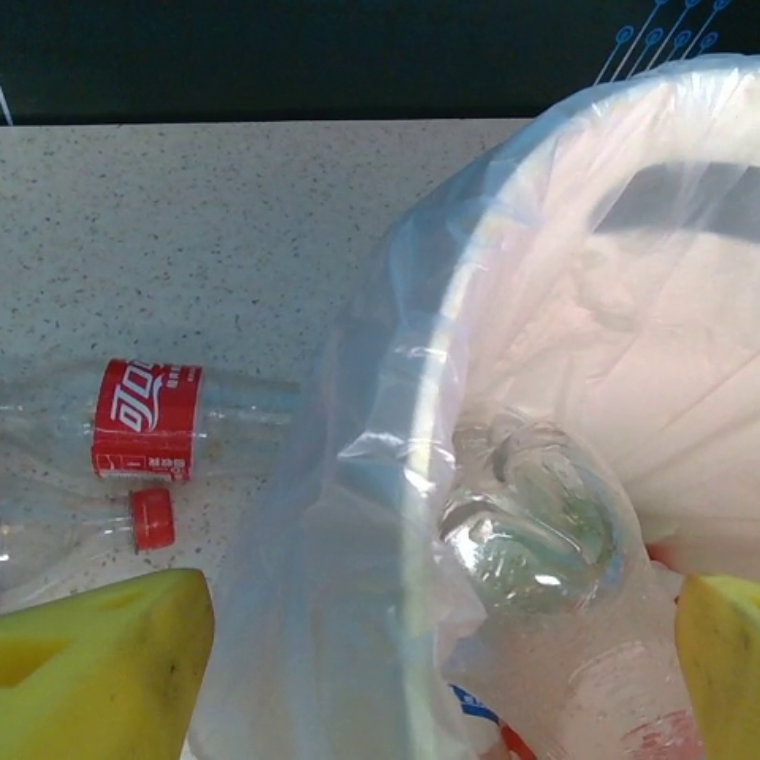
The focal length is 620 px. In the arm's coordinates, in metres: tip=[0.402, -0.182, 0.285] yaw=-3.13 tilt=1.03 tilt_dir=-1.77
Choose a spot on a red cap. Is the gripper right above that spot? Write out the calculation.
Red cap: at (151, 502)
Where the gripper would land: (272, 692)
Offset right in the picture ≈ -0.074 m
Offset up in the picture ≈ 0.081 m
Picture right, in the arm's axes = (cos(yaw), sin(yaw)) = (cos(-3.13), sin(-3.13)) = (-1.000, -0.012)
Picture up, in the arm's axes = (-sin(yaw), cos(yaw)) = (0.012, -1.000)
Move = offset right × picture right + offset up × picture up = -0.074 × (-1.000, -0.012) + 0.081 × (0.012, -1.000) = (0.075, -0.080) m
Goal = tip + move = (0.402, -0.182) + (0.075, -0.080) = (0.477, -0.262) m
Distance to move = √(0.075² + (-0.080)²) = 0.110 m
Lined up (within 0.02 m)? 0.110 ≥ 0.02, so no
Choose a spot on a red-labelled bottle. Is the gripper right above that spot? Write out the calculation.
Red-labelled bottle: at (119, 418)
Where the gripper would land: (272, 692)
Offset right in the picture ≈ -0.094 m
Offset up in the picture ≈ 0.114 m
Picture right, in the arm's axes = (cos(yaw), sin(yaw)) = (cos(-3.13), sin(-3.13)) = (-1.000, -0.012)
Picture up, in the arm's axes = (-sin(yaw), cos(yaw)) = (0.012, -1.000)
Move = offset right × picture right + offset up × picture up = -0.094 × (-1.000, -0.012) + 0.114 × (0.012, -1.000) = (0.095, -0.113) m
Goal = tip + move = (0.402, -0.182) + (0.095, -0.113) = (0.497, -0.295) m
Distance to move = √(0.095² + (-0.113)²) = 0.148 m
Lined up (within 0.02 m)? 0.148 ≥ 0.02, so no
